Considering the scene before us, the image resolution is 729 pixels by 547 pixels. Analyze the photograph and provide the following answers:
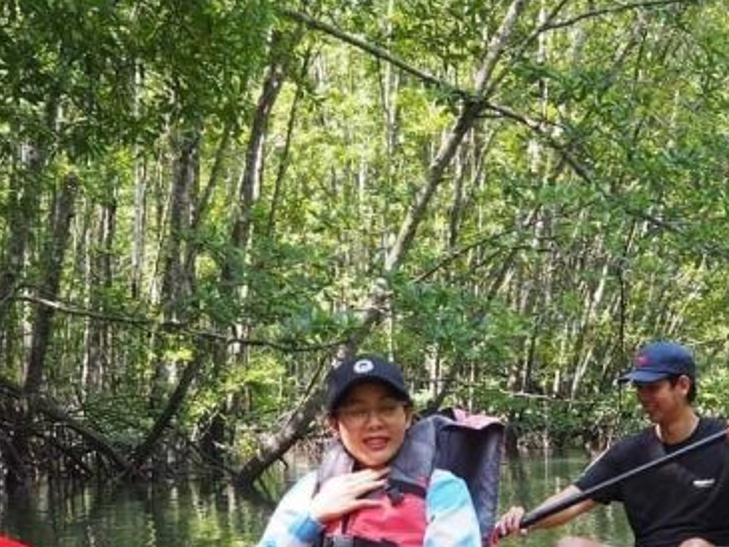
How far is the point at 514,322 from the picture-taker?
10494 mm

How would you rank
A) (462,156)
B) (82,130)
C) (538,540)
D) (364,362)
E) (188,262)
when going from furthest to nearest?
1. (462,156)
2. (188,262)
3. (538,540)
4. (82,130)
5. (364,362)

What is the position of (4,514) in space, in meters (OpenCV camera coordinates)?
(-2.91, 1.94, 12.15)

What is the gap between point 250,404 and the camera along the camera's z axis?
15.4m

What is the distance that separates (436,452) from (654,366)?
186 centimetres

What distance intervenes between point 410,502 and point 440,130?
15096mm

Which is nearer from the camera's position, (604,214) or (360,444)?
(360,444)

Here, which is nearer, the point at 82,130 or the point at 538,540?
the point at 82,130

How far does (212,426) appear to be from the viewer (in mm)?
15715

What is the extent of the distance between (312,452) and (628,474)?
16103 millimetres

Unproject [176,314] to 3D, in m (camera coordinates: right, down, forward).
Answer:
(-1.63, 0.36, 13.15)

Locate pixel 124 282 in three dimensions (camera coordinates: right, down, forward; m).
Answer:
(-2.52, 0.10, 15.96)

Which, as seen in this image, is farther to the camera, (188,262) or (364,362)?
(188,262)

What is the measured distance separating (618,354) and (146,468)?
9452 mm

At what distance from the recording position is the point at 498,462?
4408 mm

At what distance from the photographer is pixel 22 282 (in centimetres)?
1258

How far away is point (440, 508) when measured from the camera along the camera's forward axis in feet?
13.4

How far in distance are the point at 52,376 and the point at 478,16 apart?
24.6 feet

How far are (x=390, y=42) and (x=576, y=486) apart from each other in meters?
6.89

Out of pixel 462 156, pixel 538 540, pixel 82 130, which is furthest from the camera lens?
pixel 462 156

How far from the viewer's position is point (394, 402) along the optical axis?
4134mm

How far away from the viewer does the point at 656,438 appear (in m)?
6.14

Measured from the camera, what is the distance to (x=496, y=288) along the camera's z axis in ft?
54.3
